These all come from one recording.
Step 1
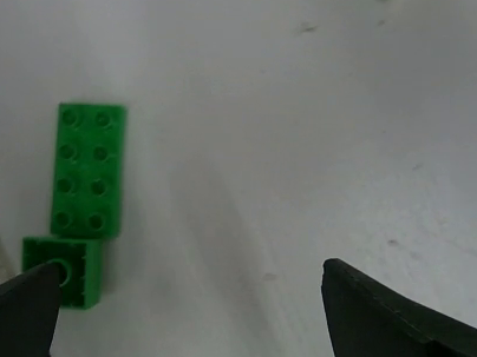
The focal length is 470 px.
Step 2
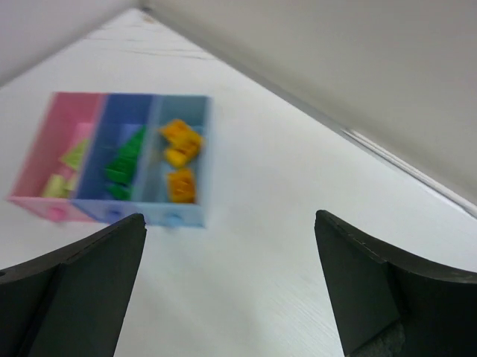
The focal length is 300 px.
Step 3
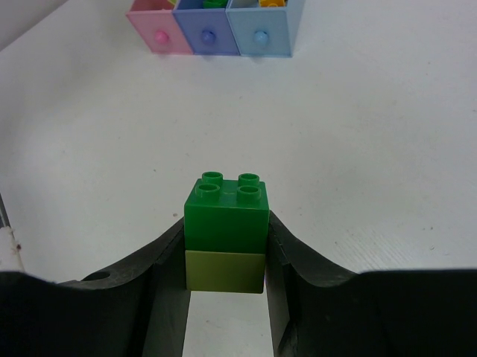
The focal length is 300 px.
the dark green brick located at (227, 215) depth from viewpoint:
11.0 cm.
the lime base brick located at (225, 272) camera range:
11.7 cm.
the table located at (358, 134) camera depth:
33.0 cm.
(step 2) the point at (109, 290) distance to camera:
10.8 cm.
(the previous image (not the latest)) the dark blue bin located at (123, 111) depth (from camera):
43.7 cm.
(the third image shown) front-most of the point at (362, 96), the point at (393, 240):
The point at (393, 240).
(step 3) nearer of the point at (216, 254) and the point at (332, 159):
The point at (216, 254).
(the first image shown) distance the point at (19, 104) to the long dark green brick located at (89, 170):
5.3 cm.
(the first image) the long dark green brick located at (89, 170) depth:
21.4 cm.
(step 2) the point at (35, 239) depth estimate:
38.4 cm.
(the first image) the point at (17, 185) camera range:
22.5 cm.
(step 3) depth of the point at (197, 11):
35.7 cm.
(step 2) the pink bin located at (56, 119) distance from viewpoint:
40.7 cm.
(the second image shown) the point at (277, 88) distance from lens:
50.5 cm.
